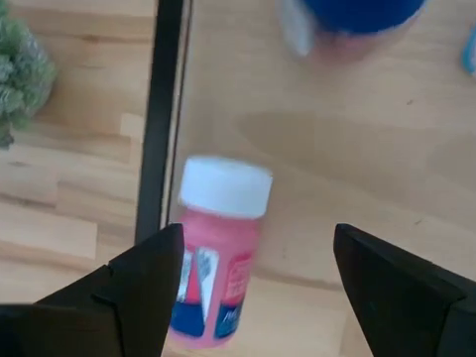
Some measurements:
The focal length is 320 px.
> First claim: the blue-capped bottle seen at <337, 30> is nearer the camera than the pink bottle seen at <225, 189>. Second claim: the pink bottle seen at <225, 189> is nearer the camera than the blue-capped bottle seen at <337, 30>. Which is true, the first claim or the second claim?
the first claim
> Which of the blue-capped bottle seen at <337, 30> or the pink bottle seen at <225, 189> survives longer if the picture is cropped downward from its top?
the pink bottle
> From the viewpoint of someone looking back toward the camera, is the blue-capped bottle seen at <337, 30> on their right or left?
left
> After rotating this photo by 180 degrees, is the pink bottle seen at <225, 189> to the left or right of the blue-capped bottle seen at <337, 30>?
right
